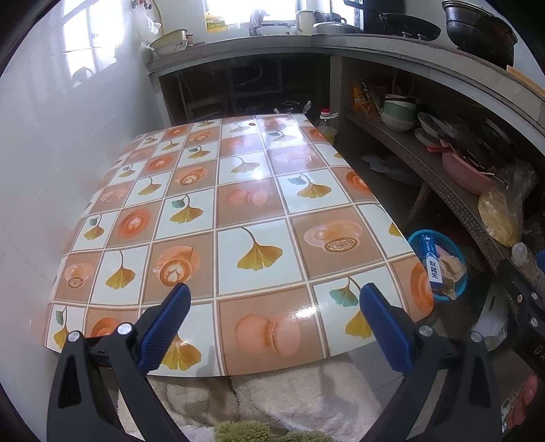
camera range to point (x=161, y=328) (cm): 7.4
sensor-to-point (x=313, y=394) distance (cm): 15.8
distance from camera to point (x=228, y=265) (cm): 22.8
est. distance point (x=161, y=328) to point (x=283, y=276) (cm): 15.0
farther target (point (x=160, y=308), point (x=283, y=276)): point (x=283, y=276)
3D dist point (x=224, y=59) to point (x=160, y=308) (cm): 127.6
point (x=224, y=59) z distance from camera (cm): 86.2
spatial distance point (x=313, y=394) to point (x=386, y=292) (cm): 12.9
